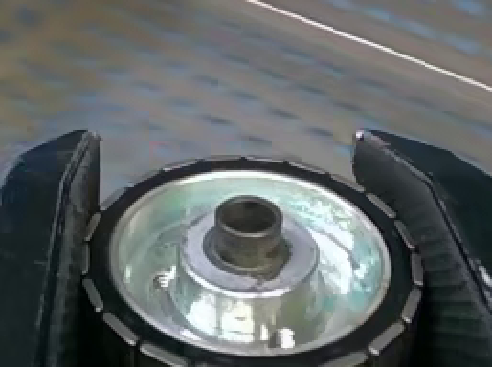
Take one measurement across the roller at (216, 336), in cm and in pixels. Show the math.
True span ≈ 2.8 cm
Edge pixels: (102, 319), (403, 364)
Span in pixels = √((403 - 102)² + (364 - 319)²) = 304 px
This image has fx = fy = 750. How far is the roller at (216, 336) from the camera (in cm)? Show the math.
Depth = focal length · true span / span in pixels = 750 · 2.8 / 304 = 6.9 cm
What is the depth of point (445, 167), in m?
0.080
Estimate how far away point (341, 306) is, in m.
0.071
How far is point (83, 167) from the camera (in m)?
0.084
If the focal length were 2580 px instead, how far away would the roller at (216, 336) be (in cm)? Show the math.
Depth = focal length · true span / span in pixels = 2580 · 2.8 / 304 = 23.8 cm
